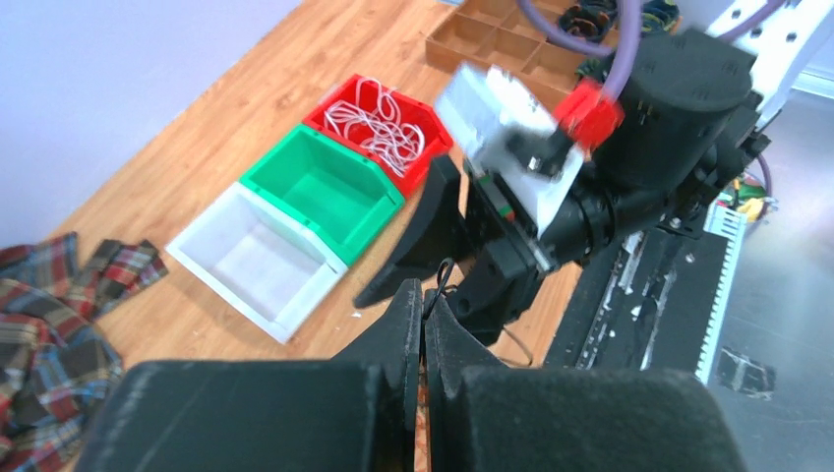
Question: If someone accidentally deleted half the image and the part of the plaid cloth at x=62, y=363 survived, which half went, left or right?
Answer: Right.

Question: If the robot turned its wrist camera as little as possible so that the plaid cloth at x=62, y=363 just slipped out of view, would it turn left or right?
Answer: Right.

